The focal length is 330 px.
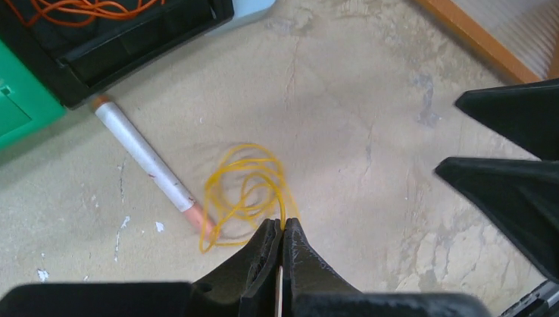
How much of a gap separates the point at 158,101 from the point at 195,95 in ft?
0.084

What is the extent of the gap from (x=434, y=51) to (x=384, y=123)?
0.345ft

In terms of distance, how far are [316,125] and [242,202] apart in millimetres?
92

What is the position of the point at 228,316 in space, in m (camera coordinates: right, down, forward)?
(-0.007, 0.021, 0.043)

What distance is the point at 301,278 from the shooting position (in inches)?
3.06

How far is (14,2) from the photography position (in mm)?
186

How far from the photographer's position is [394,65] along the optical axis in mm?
317

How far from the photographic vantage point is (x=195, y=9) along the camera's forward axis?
0.689 feet

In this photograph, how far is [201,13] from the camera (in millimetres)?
213

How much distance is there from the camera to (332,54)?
291mm

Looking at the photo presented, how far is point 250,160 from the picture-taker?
0.259m

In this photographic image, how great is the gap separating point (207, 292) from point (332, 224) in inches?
8.96

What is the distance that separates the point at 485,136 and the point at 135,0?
1.209ft

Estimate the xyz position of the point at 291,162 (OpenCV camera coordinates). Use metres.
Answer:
(0.010, 0.004, 0.272)

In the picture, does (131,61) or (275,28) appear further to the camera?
(275,28)

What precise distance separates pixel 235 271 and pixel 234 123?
0.597 feet

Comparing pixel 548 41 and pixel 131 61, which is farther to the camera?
pixel 548 41

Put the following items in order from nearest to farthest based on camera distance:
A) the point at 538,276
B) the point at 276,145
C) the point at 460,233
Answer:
the point at 276,145 < the point at 460,233 < the point at 538,276

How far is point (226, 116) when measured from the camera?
0.254 meters

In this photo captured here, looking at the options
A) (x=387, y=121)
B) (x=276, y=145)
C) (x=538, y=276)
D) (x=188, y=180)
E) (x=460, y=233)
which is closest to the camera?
(x=188, y=180)

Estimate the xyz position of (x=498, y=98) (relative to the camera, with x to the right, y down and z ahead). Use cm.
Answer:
(13.0, -3.6, 18.6)

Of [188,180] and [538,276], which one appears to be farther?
[538,276]

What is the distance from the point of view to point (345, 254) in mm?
286
